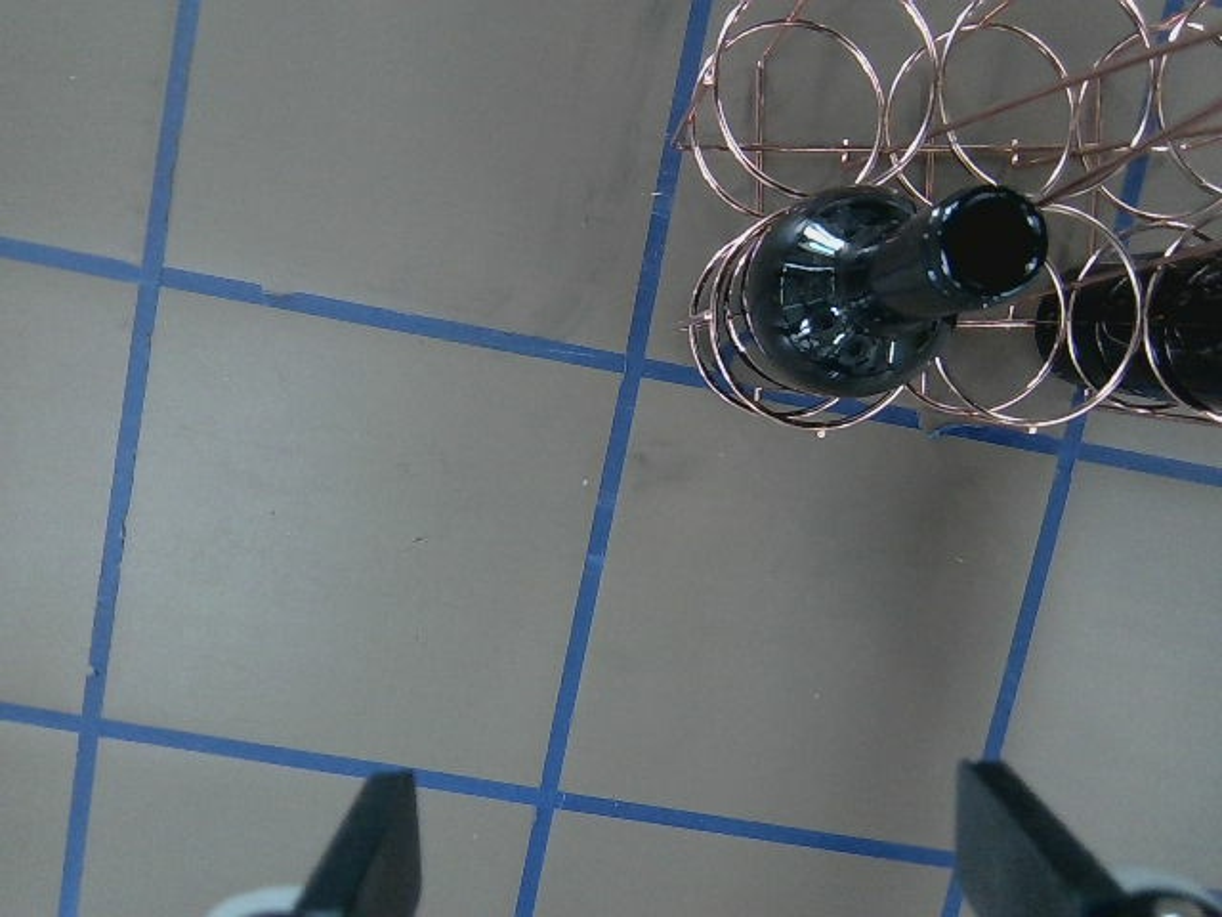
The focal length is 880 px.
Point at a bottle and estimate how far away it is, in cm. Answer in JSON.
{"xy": [860, 281], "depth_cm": 26.3}
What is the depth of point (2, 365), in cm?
43.8
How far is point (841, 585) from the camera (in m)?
0.473
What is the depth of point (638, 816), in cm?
48.4
